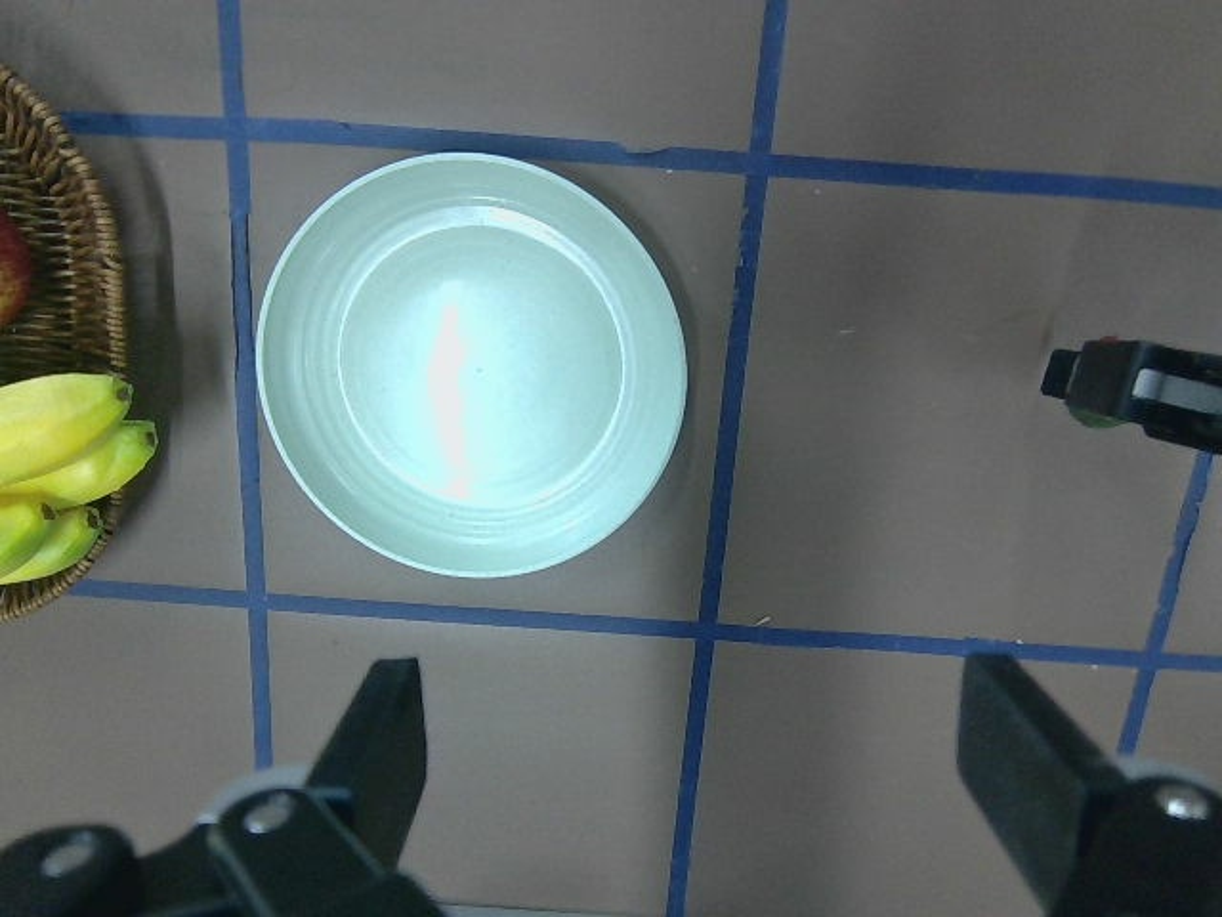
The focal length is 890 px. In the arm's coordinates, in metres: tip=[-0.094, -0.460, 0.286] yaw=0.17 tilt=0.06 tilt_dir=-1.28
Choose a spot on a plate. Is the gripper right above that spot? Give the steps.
Plate: pixel (472, 363)
Going straight down, the gripper lands at: (658, 387)
Gap right in the picture ≈ -0.088 m
Gap up in the picture ≈ 0.011 m
Picture right, in the arm's axes = (cos(yaw), sin(yaw)) = (cos(0.17), sin(0.17)) = (0.986, 0.169)
Picture up, in the arm's axes = (-sin(yaw), cos(yaw)) = (-0.169, 0.986)
Move = gap right * picture right + gap up * picture up = -0.088 * (0.986, 0.169) + 0.011 * (-0.169, 0.986) = (-0.089, -0.004) m
New position = tip + move = (-0.094, -0.460) + (-0.089, -0.004) = (-0.183, -0.464) m
Distance to move = sqrt((-0.089)^2 + (-0.004)^2) = 0.089 m
Lined up (within 0.02 m)? 0.089 >= 0.02, so no
